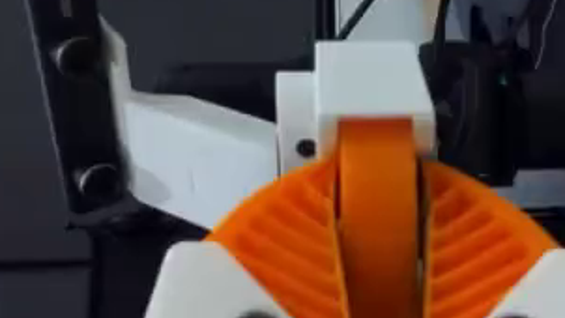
1. how much behind point (55, 64) is point (144, 274)
About 1.899 metres.
2. What distance separates point (8, 180) from the camera?
About 2.464 metres.
3. Tell me how far it is between point (55, 64) and point (268, 98).
About 0.098 metres.
4. does point (268, 98) sit closer to the lens than point (23, 227) does
Write 1 for yes and 0 for no.
1
5. From this vantage point, how far off is point (212, 161)?
About 0.320 metres.
6. Camera-to-point (199, 92) range?
About 0.343 metres.
